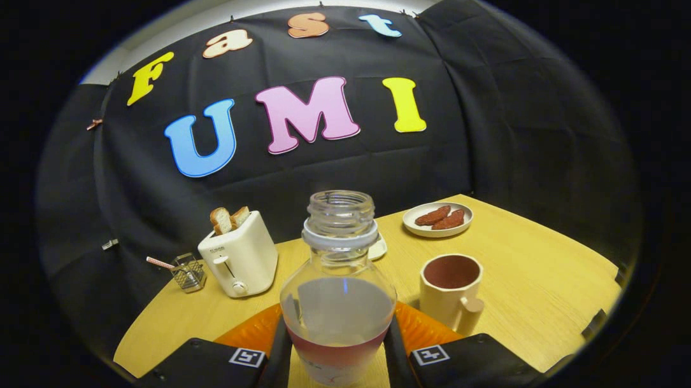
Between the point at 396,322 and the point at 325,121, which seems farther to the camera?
the point at 325,121

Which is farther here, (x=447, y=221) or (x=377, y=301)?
(x=447, y=221)

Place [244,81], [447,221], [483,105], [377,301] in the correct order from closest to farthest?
[377,301]
[447,221]
[244,81]
[483,105]

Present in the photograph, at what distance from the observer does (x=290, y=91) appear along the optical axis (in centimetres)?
68.8

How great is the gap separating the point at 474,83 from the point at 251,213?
3.863 feet

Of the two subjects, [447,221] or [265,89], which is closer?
[447,221]

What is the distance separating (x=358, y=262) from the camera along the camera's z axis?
0.285ft

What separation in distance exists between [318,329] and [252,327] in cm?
4.2

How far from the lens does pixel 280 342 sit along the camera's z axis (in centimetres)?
7.4

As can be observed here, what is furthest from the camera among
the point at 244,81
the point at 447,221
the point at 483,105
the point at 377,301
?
the point at 483,105

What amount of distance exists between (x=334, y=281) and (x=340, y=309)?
0.050 feet

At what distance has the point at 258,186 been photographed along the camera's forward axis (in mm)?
705

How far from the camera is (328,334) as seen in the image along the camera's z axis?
7.4cm

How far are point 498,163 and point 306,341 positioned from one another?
1097 millimetres

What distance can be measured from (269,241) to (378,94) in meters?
0.749

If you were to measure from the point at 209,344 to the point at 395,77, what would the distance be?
1034mm

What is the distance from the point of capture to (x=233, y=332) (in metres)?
0.074

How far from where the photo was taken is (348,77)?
73.0 cm

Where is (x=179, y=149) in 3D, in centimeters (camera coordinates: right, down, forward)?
(-64.0, -22.7, 60.5)

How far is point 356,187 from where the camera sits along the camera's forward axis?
0.789m

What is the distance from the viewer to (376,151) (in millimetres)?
790

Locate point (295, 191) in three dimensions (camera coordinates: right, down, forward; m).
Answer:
(-0.179, -0.011, 0.738)

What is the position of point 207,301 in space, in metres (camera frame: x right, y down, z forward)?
(-0.328, 0.282, 0.348)
